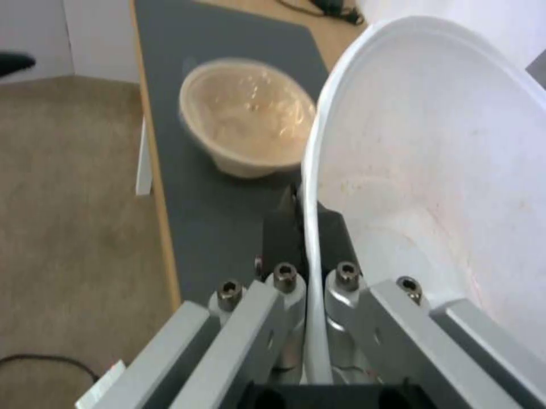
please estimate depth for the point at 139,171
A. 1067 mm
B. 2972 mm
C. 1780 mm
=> A
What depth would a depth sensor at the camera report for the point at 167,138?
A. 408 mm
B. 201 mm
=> A
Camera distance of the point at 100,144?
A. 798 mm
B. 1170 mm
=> B
